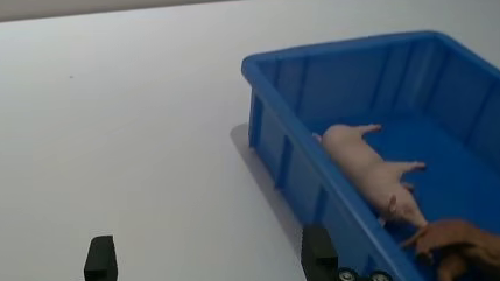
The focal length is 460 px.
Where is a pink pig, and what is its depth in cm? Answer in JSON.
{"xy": [377, 178], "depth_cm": 28.8}
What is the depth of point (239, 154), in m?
0.349
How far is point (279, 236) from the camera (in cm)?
28.9
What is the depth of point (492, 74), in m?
0.324
